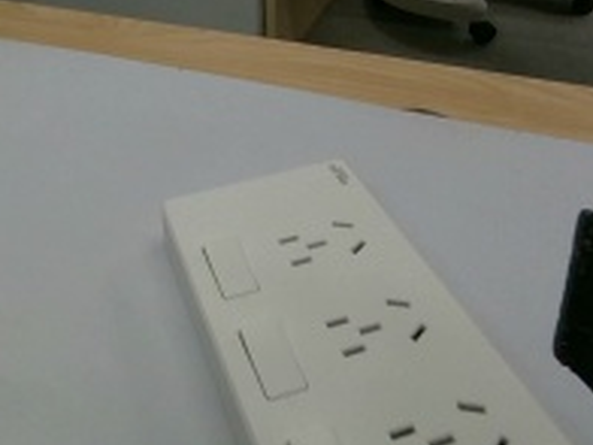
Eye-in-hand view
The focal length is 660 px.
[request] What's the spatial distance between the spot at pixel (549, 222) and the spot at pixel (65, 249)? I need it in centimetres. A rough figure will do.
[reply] Approximately 22cm
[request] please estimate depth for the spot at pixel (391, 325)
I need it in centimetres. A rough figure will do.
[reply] Approximately 23cm
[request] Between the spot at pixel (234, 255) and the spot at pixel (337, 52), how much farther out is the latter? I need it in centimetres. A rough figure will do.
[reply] Approximately 22cm
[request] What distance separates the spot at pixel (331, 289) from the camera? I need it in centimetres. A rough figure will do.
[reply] Approximately 24cm
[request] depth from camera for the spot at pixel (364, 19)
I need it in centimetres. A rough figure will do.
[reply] Approximately 187cm
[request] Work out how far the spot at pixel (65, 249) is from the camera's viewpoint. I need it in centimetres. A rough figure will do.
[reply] Approximately 29cm
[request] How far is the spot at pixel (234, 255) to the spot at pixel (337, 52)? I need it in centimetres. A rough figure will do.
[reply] Approximately 26cm
